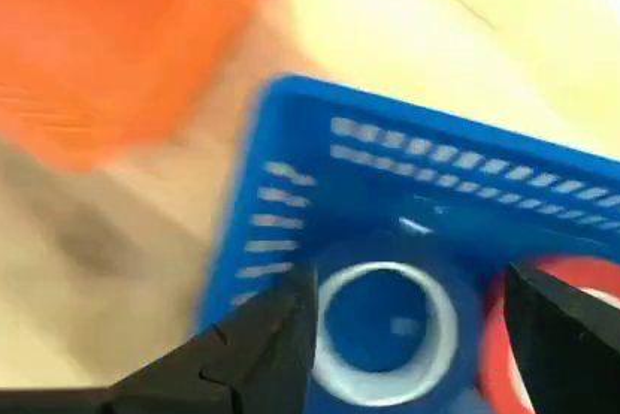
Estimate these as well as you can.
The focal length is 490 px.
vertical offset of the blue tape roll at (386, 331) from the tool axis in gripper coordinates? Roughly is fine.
0.04 metres down
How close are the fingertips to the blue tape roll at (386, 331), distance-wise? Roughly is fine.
about 0.07 metres
